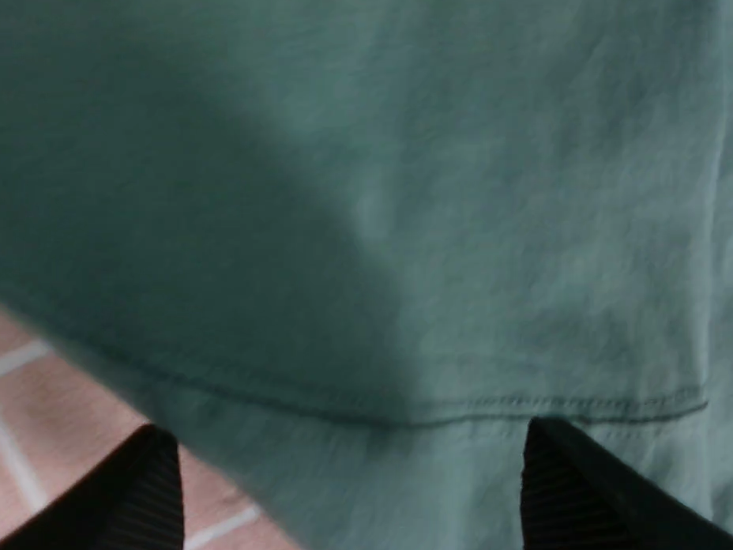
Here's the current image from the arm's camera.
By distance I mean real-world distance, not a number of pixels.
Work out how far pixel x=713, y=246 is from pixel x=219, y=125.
117 mm
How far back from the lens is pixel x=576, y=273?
156 mm
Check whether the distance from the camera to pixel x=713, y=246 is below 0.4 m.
yes
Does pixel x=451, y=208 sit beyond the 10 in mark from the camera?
no
